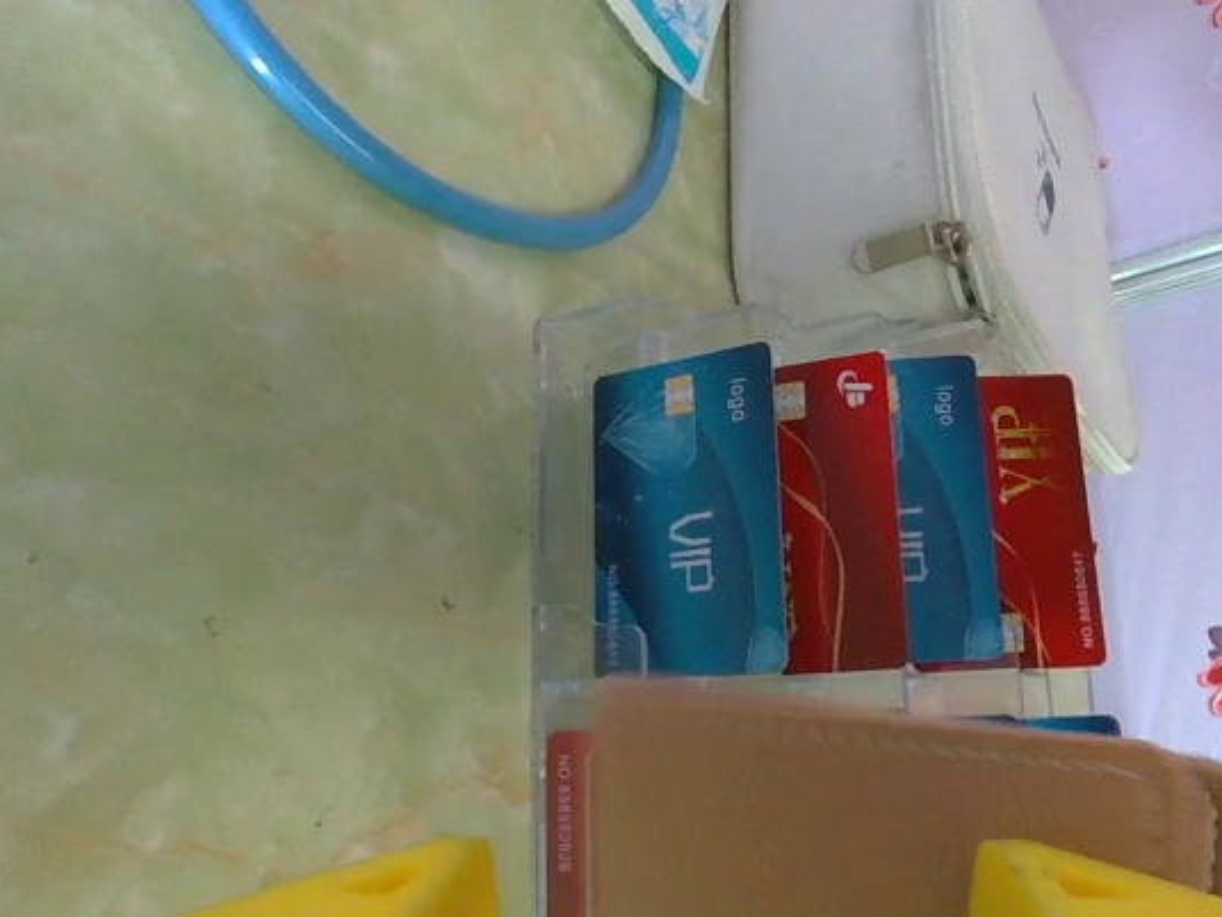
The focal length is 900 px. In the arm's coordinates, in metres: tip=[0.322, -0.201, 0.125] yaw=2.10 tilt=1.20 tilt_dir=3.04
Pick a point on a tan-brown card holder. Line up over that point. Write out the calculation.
Tan-brown card holder: pixel (883, 890)
Where the gripper would land: (603, 828)
Offset right in the image: about 0.013 m
Offset up in the image: about -0.007 m
Image right, in the arm's axes = (cos(yaw), sin(yaw)) = (cos(2.10), sin(2.10)) = (-0.505, 0.863)
Image up, in the arm's axes = (-sin(yaw), cos(yaw)) = (-0.863, -0.505)
Move = offset right * image right + offset up * image up = 0.013 * (-0.505, 0.863) + (-0.007) * (-0.863, -0.505) = (-0.001, 0.015) m
New position = tip + move = (0.322, -0.201) + (-0.001, 0.015) = (0.321, -0.186) m
Length of the move = sqrt((-0.001)^2 + 0.015^2) = 0.015 m
Lined up to begin with (within 0.02 m)? 0.015 < 0.02, so yes
